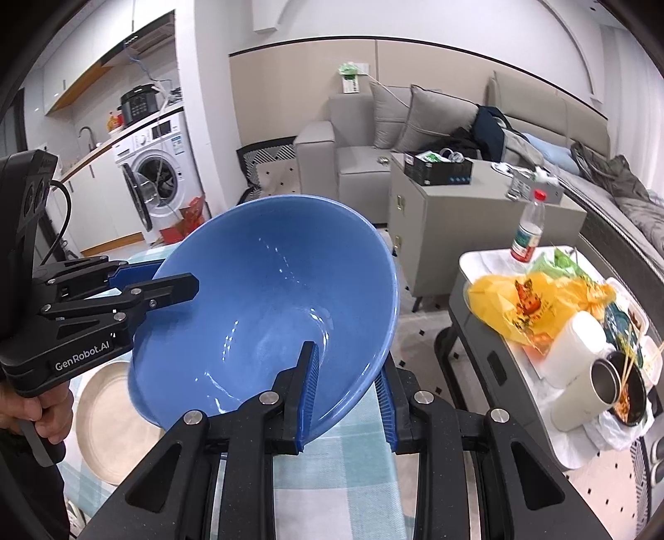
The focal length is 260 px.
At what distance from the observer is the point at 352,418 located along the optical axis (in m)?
0.27

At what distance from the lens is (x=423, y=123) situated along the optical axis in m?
1.13

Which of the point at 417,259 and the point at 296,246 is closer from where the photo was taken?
the point at 296,246

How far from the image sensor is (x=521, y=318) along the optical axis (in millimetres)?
451

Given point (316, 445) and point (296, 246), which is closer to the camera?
point (296, 246)

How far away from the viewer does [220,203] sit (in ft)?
4.67

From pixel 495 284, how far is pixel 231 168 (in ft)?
5.55

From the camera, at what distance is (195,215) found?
4.138 feet

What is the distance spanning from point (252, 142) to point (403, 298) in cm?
160.6

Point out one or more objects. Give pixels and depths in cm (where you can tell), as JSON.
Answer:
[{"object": "small side table", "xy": [490, 266], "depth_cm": 59.3}, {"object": "white cup", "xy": [584, 376]}, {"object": "washing machine", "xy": [160, 175], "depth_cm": 116.0}, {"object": "clear bottle", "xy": [529, 229]}, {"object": "yellow bag", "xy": [523, 308], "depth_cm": 46.5}, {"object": "pale plate", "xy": [112, 420]}]

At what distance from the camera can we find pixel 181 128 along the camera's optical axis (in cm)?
101.3

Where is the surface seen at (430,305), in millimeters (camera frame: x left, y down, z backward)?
(-346, 73, -977)

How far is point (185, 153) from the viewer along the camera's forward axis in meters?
1.12

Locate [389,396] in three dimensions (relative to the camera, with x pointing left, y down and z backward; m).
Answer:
(-0.016, 0.038, -0.082)

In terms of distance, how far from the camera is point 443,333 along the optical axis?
854mm

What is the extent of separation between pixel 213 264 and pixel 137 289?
72 mm

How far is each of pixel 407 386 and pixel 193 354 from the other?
0.14 m

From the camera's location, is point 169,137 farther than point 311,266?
Yes
